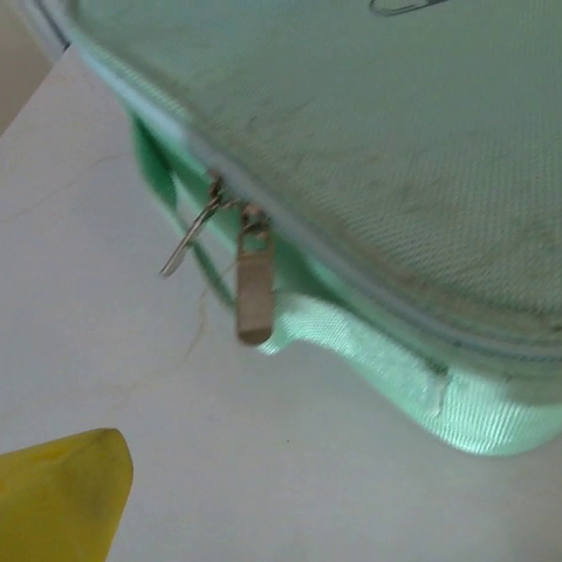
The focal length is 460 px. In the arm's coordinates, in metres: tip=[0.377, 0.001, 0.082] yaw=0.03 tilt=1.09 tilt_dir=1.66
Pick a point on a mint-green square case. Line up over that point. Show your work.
Mint-green square case: pixel (467, 176)
Going straight down, the gripper lands at: (382, 511)
Error right in the picture ≈ 0.029 m
Error up in the picture ≈ 0.054 m
Picture right, in the arm's axes = (cos(yaw), sin(yaw)) = (cos(0.03), sin(0.03)) = (1.000, 0.030)
Picture up, in the arm's axes = (-sin(yaw), cos(yaw)) = (-0.030, 1.000)
Move = error right · picture right + error up · picture up = 0.029 · (1.000, 0.030) + 0.054 · (-0.030, 1.000) = (0.027, 0.055) m
New position = tip + move = (0.377, 0.001) + (0.027, 0.055) = (0.404, 0.056) m
Distance to move = √(0.027² + 0.055²) = 0.061 m
Lined up before the move (within 0.02 m)? 0.061 ≥ 0.02, so no
